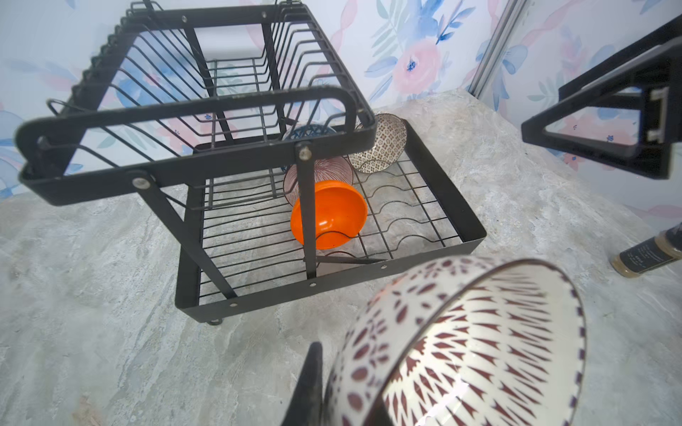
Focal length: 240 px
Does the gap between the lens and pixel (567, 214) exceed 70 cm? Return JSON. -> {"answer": false}
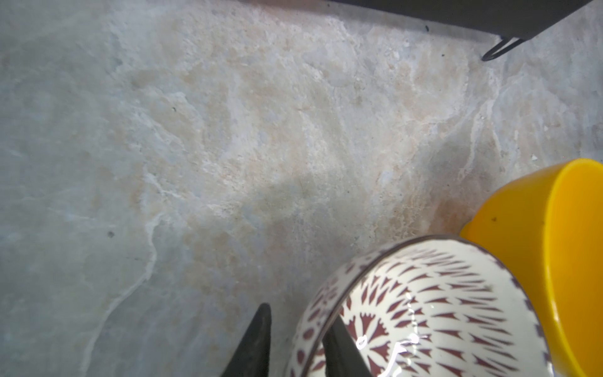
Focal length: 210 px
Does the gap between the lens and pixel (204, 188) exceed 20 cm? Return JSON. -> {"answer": false}
